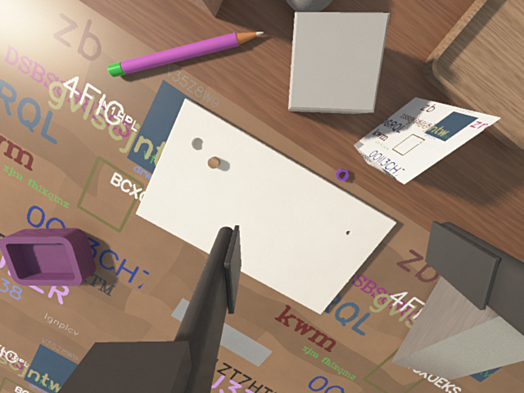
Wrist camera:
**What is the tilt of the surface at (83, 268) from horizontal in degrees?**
89 deg

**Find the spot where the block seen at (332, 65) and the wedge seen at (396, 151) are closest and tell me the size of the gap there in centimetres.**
2.1 centimetres

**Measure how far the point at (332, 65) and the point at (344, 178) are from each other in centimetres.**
9.8 centimetres

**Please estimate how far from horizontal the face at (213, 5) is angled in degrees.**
90 deg

